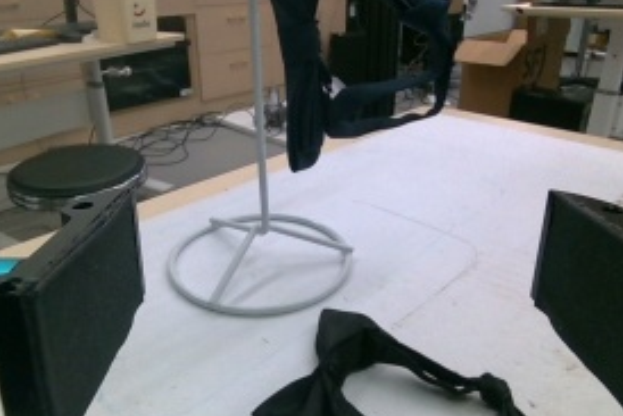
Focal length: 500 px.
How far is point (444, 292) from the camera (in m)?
0.336
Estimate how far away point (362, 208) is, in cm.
45.6
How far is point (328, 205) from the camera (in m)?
0.461
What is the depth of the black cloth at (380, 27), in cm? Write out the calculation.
True size ≈ 8.0 cm
Opposite edges: (281, 44), (447, 17)
Size in pixels = √((447 − 281)² + (44 − 17)²) = 168 px
Depth = focal length × true size ÷ size in pixels = 500 × 8.0 ÷ 168 = 23.8 cm
